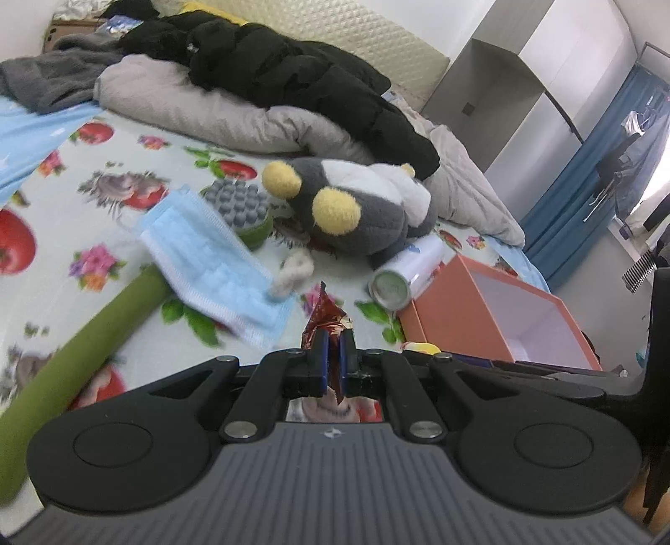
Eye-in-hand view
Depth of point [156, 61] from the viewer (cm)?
51.2 centimetres
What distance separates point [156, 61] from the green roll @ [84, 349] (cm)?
65.8 centimetres
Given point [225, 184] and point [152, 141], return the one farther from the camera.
Point [152, 141]
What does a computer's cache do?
It keeps frequently used data close at hand so it can be accessed faster.
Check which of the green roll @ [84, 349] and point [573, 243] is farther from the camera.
Point [573, 243]
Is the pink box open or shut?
Open at the top
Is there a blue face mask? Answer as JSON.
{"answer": "yes"}
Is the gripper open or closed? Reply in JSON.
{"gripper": "closed"}
